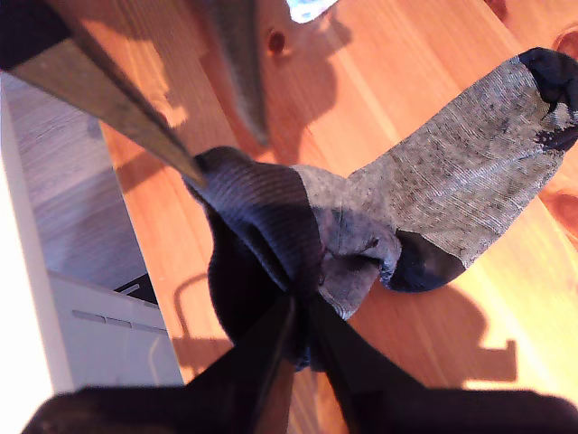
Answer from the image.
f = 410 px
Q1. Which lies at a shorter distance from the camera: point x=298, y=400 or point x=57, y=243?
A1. Point x=298, y=400.

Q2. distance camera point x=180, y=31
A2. 0.312 metres.

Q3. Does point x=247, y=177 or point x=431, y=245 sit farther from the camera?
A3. Point x=431, y=245.

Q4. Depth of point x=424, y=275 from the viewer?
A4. 0.214 metres.

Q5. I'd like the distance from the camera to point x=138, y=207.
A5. 0.279 metres.

